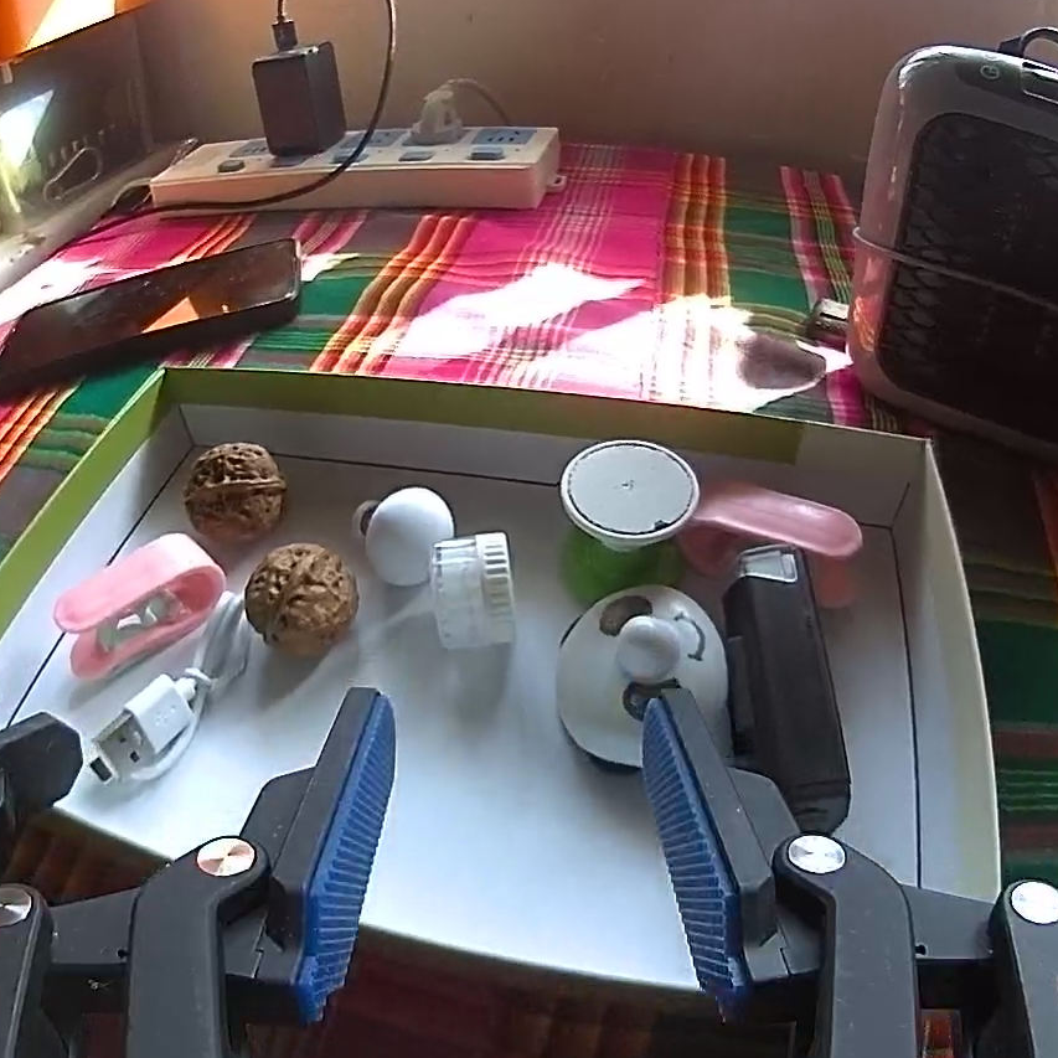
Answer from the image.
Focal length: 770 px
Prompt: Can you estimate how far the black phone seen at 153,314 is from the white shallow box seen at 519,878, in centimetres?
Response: 28.5

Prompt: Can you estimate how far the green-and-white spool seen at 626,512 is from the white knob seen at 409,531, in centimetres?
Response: 5.5

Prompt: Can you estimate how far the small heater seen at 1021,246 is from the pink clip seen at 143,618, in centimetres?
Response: 27.5

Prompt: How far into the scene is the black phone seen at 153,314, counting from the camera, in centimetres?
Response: 31.1

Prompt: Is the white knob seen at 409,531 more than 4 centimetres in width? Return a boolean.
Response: false

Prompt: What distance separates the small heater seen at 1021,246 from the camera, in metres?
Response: 0.184

